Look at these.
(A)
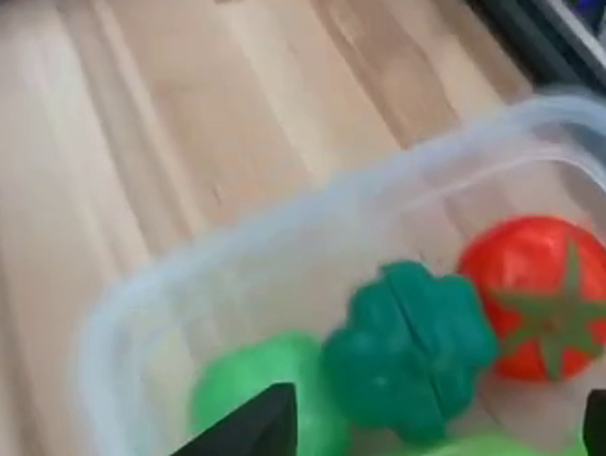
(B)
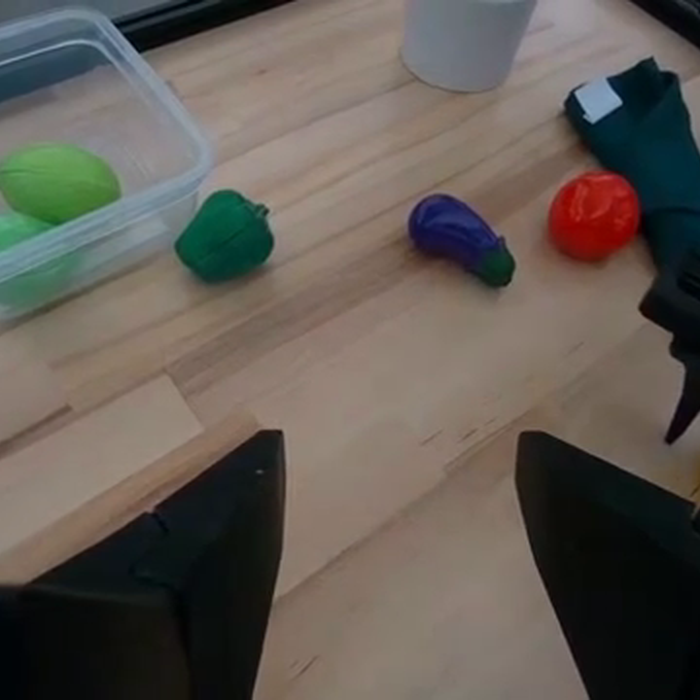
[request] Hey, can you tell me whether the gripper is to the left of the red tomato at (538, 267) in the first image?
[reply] Yes.
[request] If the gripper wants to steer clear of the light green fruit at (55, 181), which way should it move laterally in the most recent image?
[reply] Right.
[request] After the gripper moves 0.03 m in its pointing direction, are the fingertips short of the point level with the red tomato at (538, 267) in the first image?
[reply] Yes.
